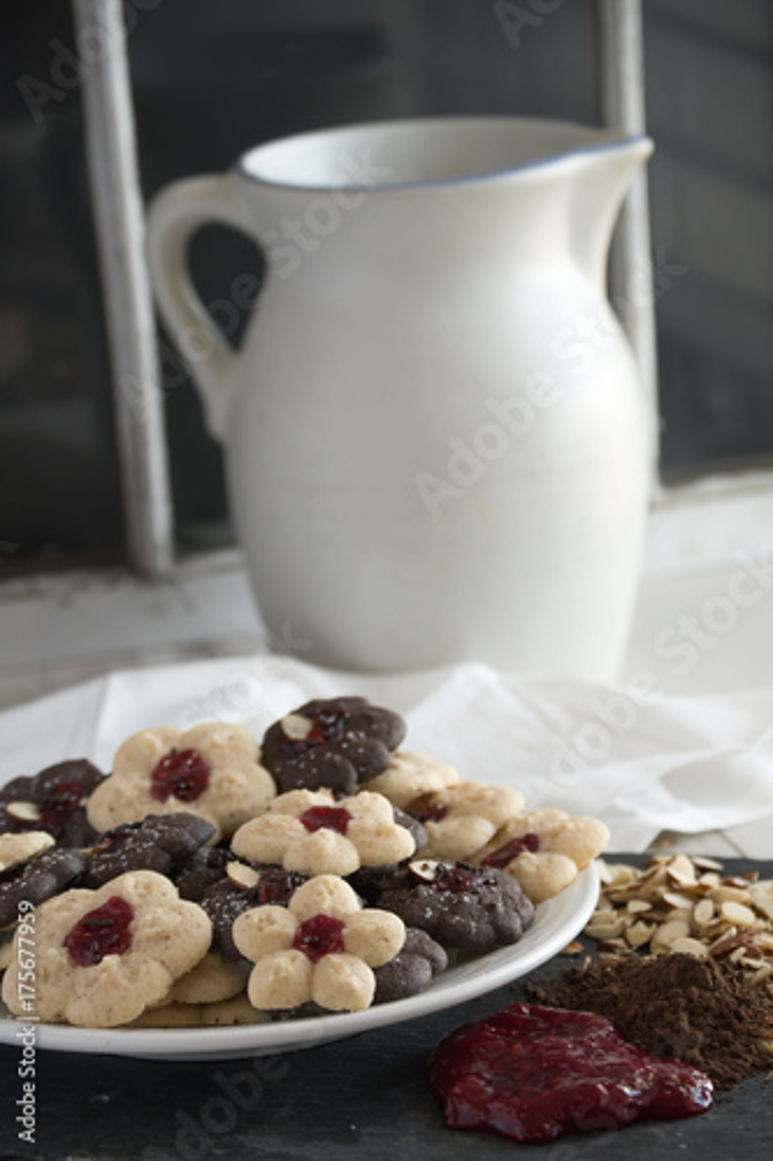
Q1. What is the direct line distance between the red jam smear located at (555,1076) and the white ceramic pitcher located at (428,388), in cm?
A1. ~35.1 centimeters

Q2. What is the distance between the chocolate cookie located at (458,904) and the pitcher handle located at (182,291), measured point to point, in cm?
A2. ~39.2 centimeters

Q3. Could you estimate how far the pitcher handle is from the camera, in cm?
A3. ~102.5 centimeters

Q4. Give me the range from the camera to the red jam smear located at (555,1076). Report lengths in cm.
A4. ~67.3 centimeters

Q5. If I'm looking through this camera, how far away is the white ceramic pitcher, in cm?
A5. ~96.3 centimeters

